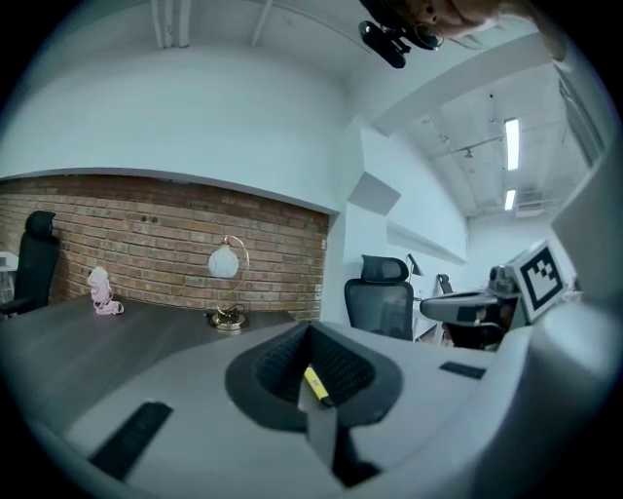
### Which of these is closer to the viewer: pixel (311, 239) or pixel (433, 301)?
Pixel (433, 301).

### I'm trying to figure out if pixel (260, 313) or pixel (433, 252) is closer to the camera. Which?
Pixel (260, 313).

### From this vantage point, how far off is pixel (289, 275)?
89 cm.

